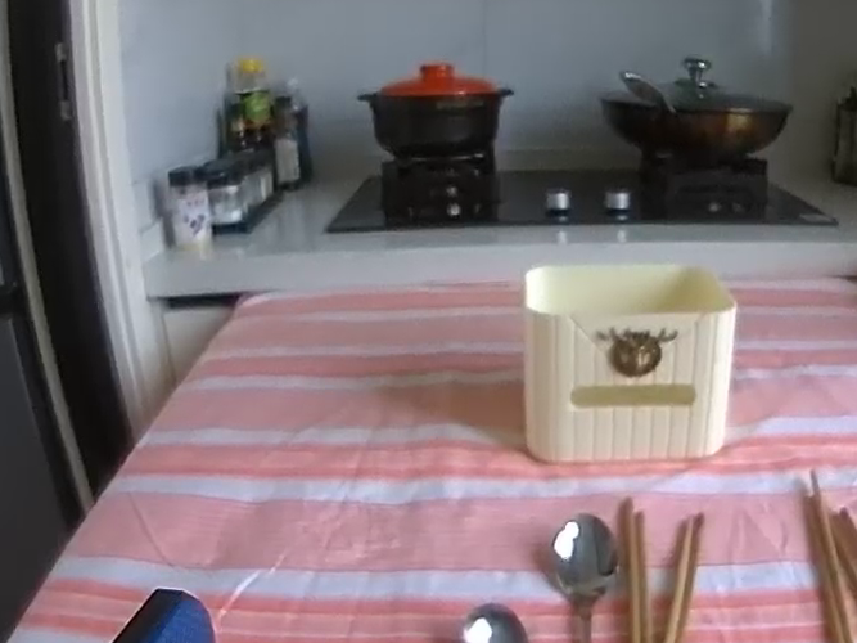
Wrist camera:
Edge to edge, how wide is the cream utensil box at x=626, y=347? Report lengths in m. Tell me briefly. Best guess: 0.16 meters.
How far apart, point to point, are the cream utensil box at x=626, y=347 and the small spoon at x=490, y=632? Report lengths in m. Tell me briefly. Somewhere around 0.25 meters.
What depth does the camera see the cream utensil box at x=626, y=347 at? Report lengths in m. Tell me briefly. Depth: 0.59 meters.
